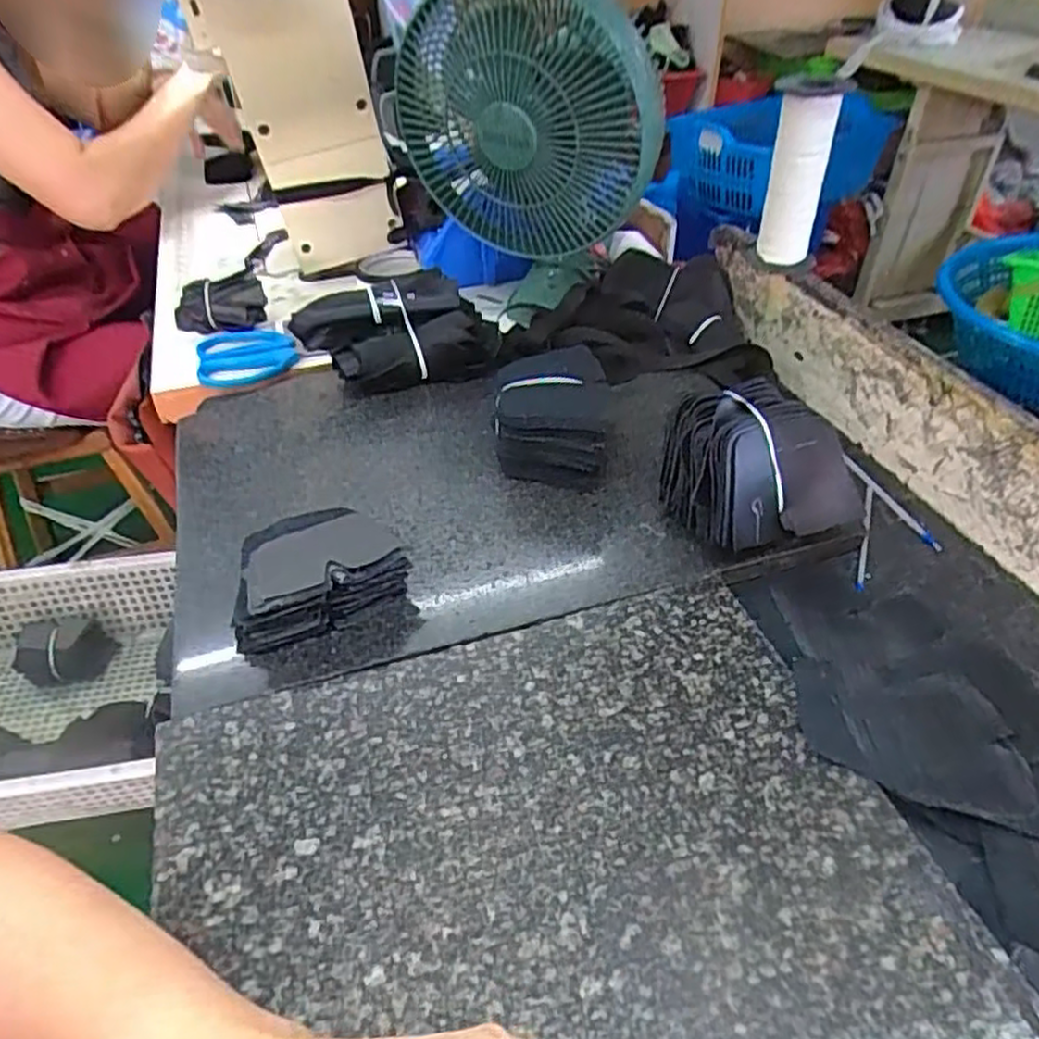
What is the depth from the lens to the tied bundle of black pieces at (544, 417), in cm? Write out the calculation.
Opposite edges: (565, 348), (565, 487)
Real span across the view ≈ 10.7 cm
Span in pixels = 487 - 348 = 139 px
Focal length ≈ 740 px
Distance from the camera = focal length · real span / span in pixels = 740 · 10.7 / 139 = 57.0 cm
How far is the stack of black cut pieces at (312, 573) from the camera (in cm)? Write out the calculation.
Opposite edges: (232, 622), (411, 562)
Real span across the view ≈ 11.7 cm
Span in pixels = √((411 - 232)² + (622 - 562)²) = 189 px
Distance from the camera = focal length · real span / span in pixels = 740 · 11.7 / 189 = 45.8 cm
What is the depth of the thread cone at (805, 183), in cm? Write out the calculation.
Opposite edges: (818, 77), (766, 264)
Real span across the view ≈ 16.7 cm
Span in pixels = √((818 - 766)² + (264 - 77)²) = 194 px
Distance from the camera = focal length · real span / span in pixels = 740 · 16.7 / 194 = 63.7 cm
